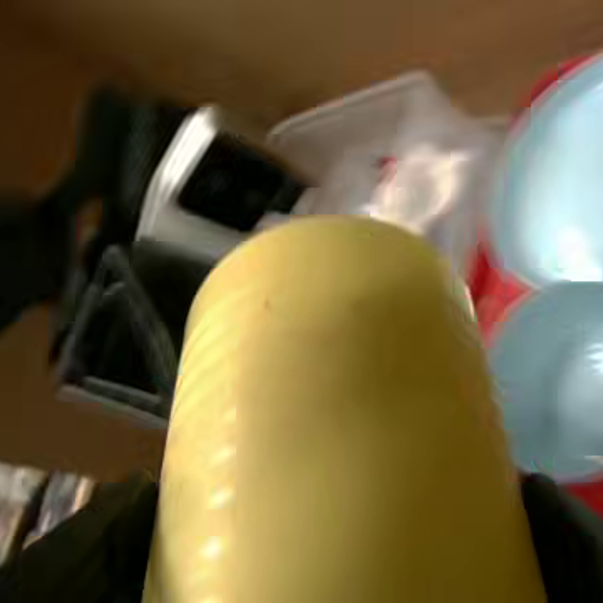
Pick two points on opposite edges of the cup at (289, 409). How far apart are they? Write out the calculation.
True span ~ 5.4 cm
Edge pixels: (175, 409), (496, 409)
Span in pixels = 496 - 175 = 321 px
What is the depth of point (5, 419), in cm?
81.2
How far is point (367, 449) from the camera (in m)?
0.074
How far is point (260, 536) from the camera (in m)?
0.070
